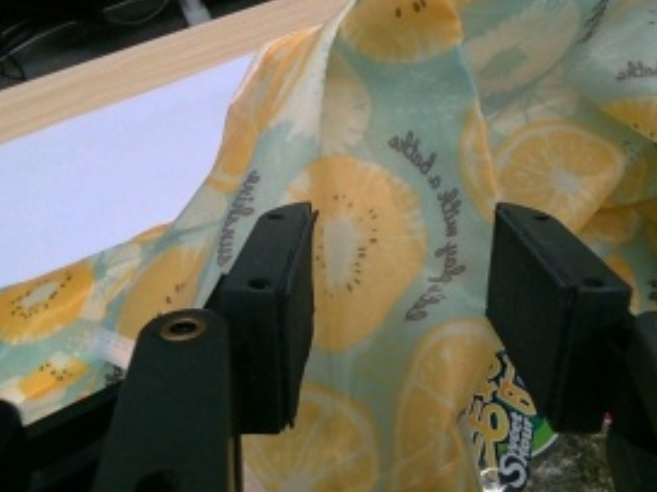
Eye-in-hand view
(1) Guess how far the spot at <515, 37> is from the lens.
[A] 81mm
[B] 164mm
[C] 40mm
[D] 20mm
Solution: B
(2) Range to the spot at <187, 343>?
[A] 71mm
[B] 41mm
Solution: A
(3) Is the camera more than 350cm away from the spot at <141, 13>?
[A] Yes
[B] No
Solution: B
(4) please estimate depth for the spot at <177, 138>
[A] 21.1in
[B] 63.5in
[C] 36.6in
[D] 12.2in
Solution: D
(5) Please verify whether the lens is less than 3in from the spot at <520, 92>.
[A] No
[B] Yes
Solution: A
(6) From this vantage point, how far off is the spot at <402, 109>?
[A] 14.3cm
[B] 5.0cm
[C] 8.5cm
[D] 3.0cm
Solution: A
